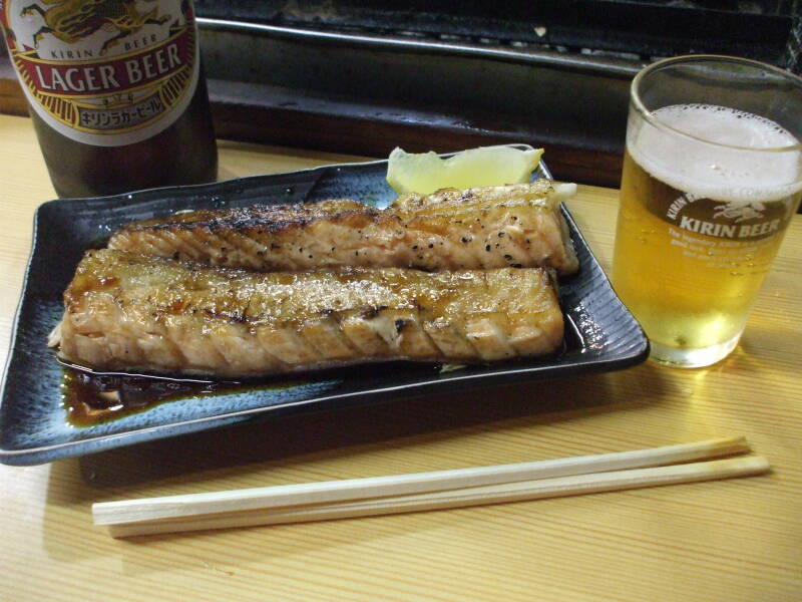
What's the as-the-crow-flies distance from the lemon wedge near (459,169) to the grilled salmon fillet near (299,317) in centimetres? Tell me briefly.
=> 10.3 cm or so.
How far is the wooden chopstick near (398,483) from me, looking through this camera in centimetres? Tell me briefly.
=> 33.1 cm or so.
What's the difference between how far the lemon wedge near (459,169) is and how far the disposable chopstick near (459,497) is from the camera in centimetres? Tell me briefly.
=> Looks like 9.1 cm.
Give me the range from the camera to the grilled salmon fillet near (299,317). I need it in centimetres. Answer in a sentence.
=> I'd say 35.8 cm.
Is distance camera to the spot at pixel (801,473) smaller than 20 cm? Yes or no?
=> no
